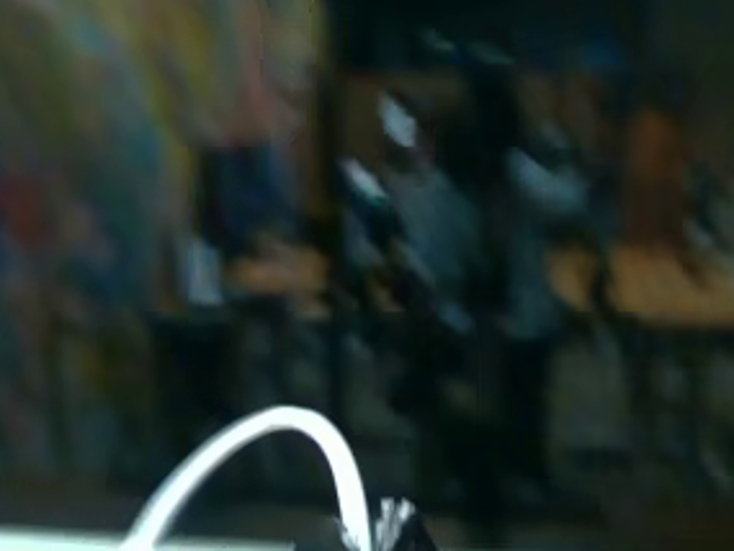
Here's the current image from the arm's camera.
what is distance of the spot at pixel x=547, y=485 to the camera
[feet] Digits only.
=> 5.0
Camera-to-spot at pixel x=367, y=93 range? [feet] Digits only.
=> 4.8
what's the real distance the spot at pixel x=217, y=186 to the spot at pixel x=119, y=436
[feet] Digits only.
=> 1.8
